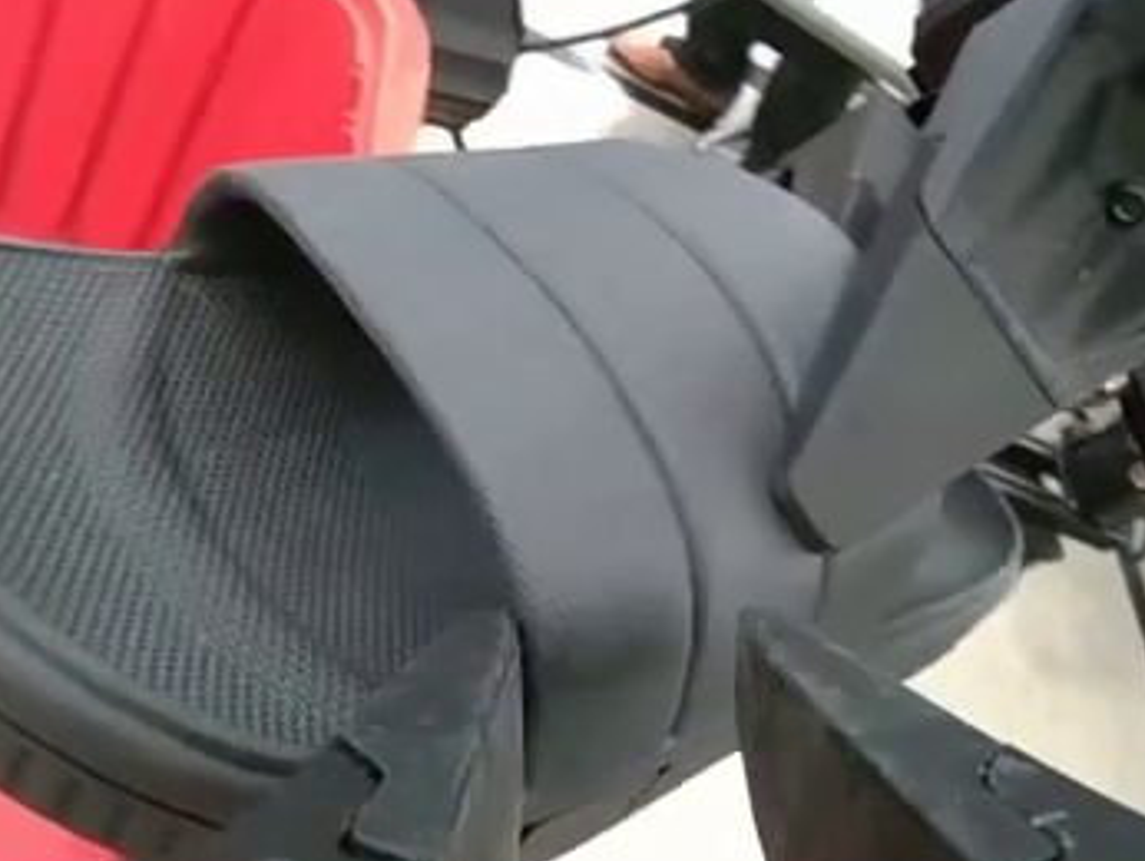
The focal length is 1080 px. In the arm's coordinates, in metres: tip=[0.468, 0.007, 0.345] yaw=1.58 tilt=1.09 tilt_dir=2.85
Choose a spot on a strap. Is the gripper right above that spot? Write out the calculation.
Strap: at (607, 697)
Spot straight below the gripper: (619, 653)
Error right in the picture: about 0.001 m
Error up in the picture: about -0.003 m
Picture right, in the arm's axes = (cos(yaw), sin(yaw)) = (cos(1.58), sin(1.58)) = (-0.009, 1.000)
Picture up, in the arm's axes = (-sin(yaw), cos(yaw)) = (-1.000, -0.009)
Move = error right * picture right + error up * picture up = 0.001 * (-0.009, 1.000) + (-0.003) * (-1.000, -0.009) = (0.003, 0.001) m
Goal = tip + move = (0.468, 0.007) + (0.003, 0.001) = (0.471, 0.008) m
Length of the move = sqrt(0.003^2 + 0.001^2) = 0.003 m
Lined up (within 0.02 m)? 0.003 < 0.02, so yes
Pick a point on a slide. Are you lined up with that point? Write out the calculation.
Slide: at (160, 514)
Spot straight below the gripper: (619, 653)
Error right in the picture: about -0.045 m
Error up in the picture: about 0.017 m
Picture right, in the arm's axes = (cos(yaw), sin(yaw)) = (cos(1.58), sin(1.58)) = (-0.009, 1.000)
Picture up, in the arm's axes = (-sin(yaw), cos(yaw)) = (-1.000, -0.009)
Move = error right * picture right + error up * picture up = -0.045 * (-0.009, 1.000) + 0.017 * (-1.000, -0.009) = (-0.017, -0.045) m
Goal = tip + move = (0.468, 0.007) + (-0.017, -0.045) = (0.451, -0.038) m
Length of the move = sqrt((-0.017)^2 + (-0.045)^2) = 0.048 m
Lined up (within 0.02 m)? 0.048 >= 0.02, so no
